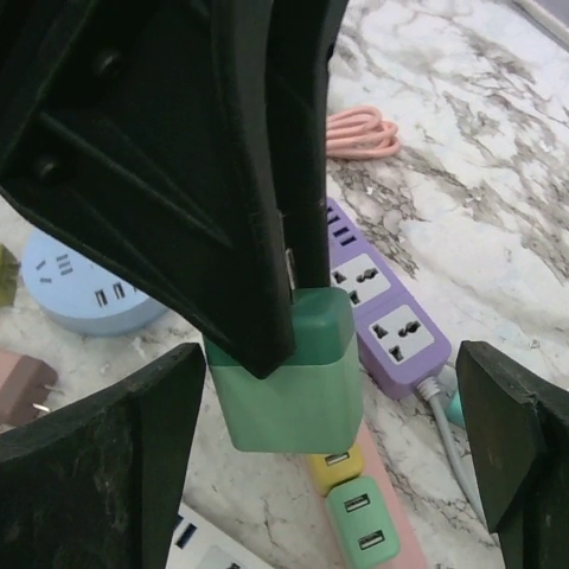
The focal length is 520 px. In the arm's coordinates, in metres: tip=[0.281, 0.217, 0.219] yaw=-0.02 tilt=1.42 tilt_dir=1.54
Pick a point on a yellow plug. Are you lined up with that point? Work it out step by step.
Yellow plug: at (336, 468)
Spot straight below the gripper: (332, 351)
Error right in the picture ≈ 0.008 m
Error up in the picture ≈ -0.006 m
Picture right, in the arm's axes = (cos(yaw), sin(yaw)) = (cos(-0.02), sin(-0.02)) = (1.000, -0.020)
Picture up, in the arm's axes = (-sin(yaw), cos(yaw)) = (0.020, 1.000)
Move = error right × picture right + error up × picture up = 0.008 × (1.000, -0.020) + (-0.006) × (0.020, 1.000) = (0.008, -0.006) m
New position = tip + move = (0.281, 0.217) + (0.008, -0.006) = (0.289, 0.211) m
Length of the move = √(0.008² + (-0.006)²) = 0.010 m
Lined up (within 0.02 m)? 0.010 < 0.02, so yes
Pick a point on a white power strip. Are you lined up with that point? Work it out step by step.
White power strip: at (196, 536)
Spot straight below the gripper: (332, 351)
Error right in the picture ≈ -0.065 m
Error up in the picture ≈ -0.033 m
Picture right, in the arm's axes = (cos(yaw), sin(yaw)) = (cos(-0.02), sin(-0.02)) = (1.000, -0.020)
Picture up, in the arm's axes = (-sin(yaw), cos(yaw)) = (0.020, 1.000)
Move = error right × picture right + error up × picture up = -0.065 × (1.000, -0.020) + (-0.033) × (0.020, 1.000) = (-0.066, -0.032) m
New position = tip + move = (0.281, 0.217) + (-0.066, -0.032) = (0.215, 0.185) m
Length of the move = √((-0.066)² + (-0.032)²) = 0.073 m
Lined up (within 0.02 m)? 0.073 ≥ 0.02, so no
